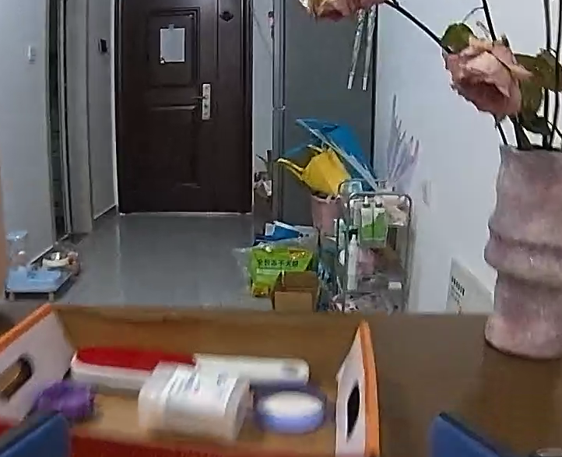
How far away does point (135, 157) sit from the point where this was shot?
4.82 meters
Measure how far point (402, 85) and point (135, 157) are from each other.
3.00 meters
Depth of point (255, 211) minus depth of point (24, 170)?
1.64 meters
